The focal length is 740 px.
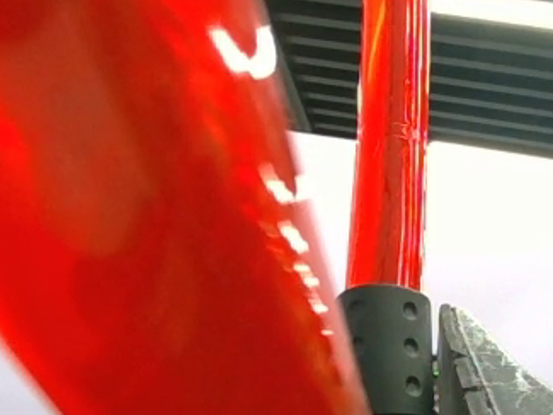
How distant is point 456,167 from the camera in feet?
3.141

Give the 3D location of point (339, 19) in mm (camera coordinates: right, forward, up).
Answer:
(238, 2705, 686)

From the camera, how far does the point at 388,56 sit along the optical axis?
0.129 meters

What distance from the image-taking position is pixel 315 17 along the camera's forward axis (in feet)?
8.937

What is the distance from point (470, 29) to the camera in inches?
103.15

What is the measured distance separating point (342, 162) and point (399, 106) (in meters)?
0.869

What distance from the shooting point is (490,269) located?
0.897 metres

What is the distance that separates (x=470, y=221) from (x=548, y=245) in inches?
4.08

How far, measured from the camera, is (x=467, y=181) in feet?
3.109

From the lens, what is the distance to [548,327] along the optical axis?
2.808 feet

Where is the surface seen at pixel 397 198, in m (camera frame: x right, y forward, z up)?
(0.020, 0.121, 0.002)

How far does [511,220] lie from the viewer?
91.5 centimetres

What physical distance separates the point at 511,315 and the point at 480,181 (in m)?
0.184

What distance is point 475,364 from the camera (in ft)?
0.336

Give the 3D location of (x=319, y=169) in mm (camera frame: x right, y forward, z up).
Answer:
(60, 993, 51)
